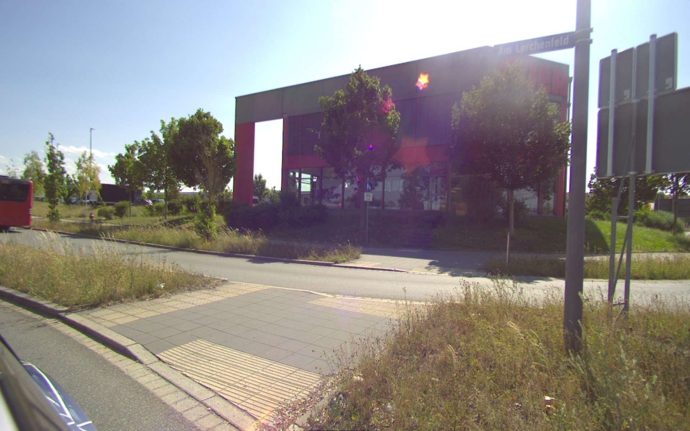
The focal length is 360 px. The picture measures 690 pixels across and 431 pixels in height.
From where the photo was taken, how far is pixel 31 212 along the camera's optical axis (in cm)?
1946

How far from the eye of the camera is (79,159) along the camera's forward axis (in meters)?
37.1

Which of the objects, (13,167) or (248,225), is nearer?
(248,225)

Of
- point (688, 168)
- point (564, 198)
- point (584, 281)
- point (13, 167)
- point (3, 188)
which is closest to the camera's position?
point (688, 168)

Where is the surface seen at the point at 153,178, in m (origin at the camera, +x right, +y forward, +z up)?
(-14.99, 28.84, 2.81)

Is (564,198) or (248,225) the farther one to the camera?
(564,198)

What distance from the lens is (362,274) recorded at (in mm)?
10021

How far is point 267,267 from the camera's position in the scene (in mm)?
10966

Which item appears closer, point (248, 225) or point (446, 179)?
point (248, 225)

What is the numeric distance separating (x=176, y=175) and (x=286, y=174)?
9558mm

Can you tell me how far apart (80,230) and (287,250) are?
13631 mm

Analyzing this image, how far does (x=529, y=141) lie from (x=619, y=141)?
31267 millimetres

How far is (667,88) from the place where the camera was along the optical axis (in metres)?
3.99

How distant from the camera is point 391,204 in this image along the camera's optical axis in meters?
29.2

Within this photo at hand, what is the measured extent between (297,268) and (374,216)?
15.1 meters

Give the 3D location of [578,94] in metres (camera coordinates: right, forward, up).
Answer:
(2.18, 3.27, 1.06)

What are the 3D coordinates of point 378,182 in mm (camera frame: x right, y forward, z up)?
(2157, 19882, 1688)

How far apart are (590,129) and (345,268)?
340 inches

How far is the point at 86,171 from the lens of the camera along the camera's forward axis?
36871 millimetres

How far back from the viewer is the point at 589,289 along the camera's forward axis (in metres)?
7.80

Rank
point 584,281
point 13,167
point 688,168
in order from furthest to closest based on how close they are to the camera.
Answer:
point 13,167 > point 584,281 > point 688,168

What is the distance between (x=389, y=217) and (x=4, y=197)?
21446mm

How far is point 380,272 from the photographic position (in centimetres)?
1062
